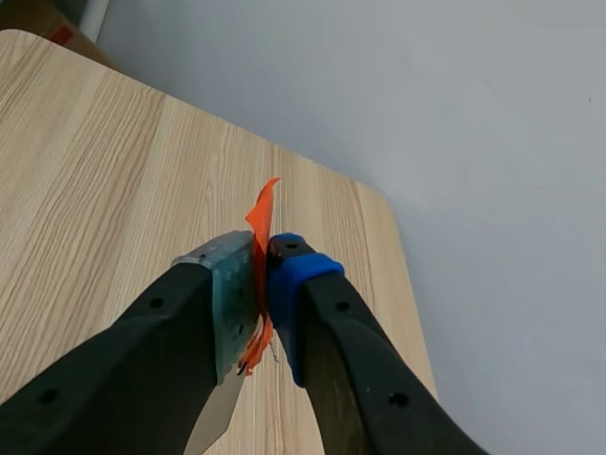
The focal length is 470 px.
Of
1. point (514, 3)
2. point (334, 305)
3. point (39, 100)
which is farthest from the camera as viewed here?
point (514, 3)

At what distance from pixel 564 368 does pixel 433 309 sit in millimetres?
227

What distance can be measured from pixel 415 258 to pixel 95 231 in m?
0.533

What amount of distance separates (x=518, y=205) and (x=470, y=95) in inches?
6.98

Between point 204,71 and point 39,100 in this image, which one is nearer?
point 39,100

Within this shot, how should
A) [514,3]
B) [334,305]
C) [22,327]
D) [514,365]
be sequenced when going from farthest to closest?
1. [514,365]
2. [514,3]
3. [22,327]
4. [334,305]

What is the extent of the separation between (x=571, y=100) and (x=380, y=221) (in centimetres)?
30.9

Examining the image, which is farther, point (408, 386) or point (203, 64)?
point (203, 64)

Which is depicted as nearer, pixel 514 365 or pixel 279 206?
pixel 279 206

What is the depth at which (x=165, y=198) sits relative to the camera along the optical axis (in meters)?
0.536

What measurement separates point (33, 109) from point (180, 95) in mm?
431

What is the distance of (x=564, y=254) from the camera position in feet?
2.266

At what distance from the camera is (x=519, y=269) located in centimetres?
73.3

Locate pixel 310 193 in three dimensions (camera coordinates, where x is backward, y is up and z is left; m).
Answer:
(-0.693, 0.049, -0.011)

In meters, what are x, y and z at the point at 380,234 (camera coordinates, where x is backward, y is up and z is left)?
(-0.725, -0.012, -0.119)

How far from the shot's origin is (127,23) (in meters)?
0.921

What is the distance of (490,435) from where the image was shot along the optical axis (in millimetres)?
874

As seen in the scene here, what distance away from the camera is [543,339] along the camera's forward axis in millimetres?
755

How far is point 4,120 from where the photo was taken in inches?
19.10

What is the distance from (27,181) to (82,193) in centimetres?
5.0

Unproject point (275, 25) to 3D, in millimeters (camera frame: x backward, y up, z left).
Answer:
(-771, 326, 44)

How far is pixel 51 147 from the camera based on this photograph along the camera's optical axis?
49.5 cm

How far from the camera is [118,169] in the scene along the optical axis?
52.7 cm
